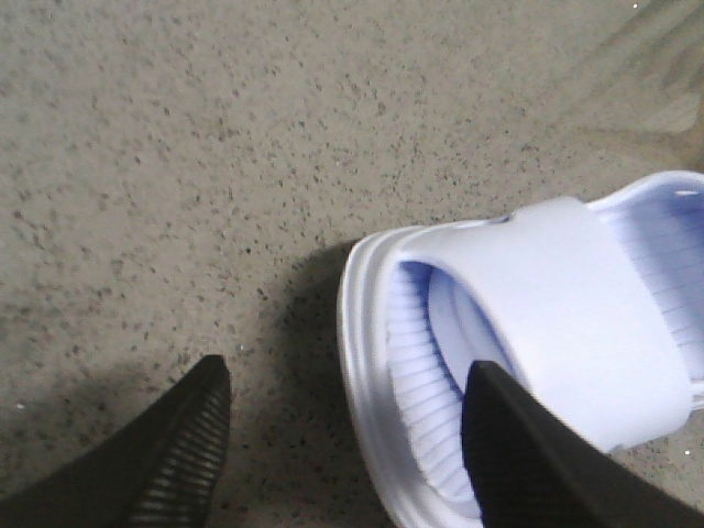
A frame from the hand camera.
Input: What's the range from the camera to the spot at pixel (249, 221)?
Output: 19.5 centimetres.
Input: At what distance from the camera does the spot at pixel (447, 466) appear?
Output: 15.3 centimetres.
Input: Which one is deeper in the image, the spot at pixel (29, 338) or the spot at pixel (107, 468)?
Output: The spot at pixel (29, 338).
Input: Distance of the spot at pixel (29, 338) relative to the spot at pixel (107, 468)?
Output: 8.8 centimetres.
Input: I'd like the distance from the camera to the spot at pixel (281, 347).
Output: 17.9 centimetres.
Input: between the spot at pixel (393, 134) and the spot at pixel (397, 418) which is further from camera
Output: The spot at pixel (393, 134).
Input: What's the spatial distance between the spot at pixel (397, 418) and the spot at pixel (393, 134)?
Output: 15.4 centimetres.
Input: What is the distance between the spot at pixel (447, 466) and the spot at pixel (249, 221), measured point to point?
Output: 10.4 centimetres.
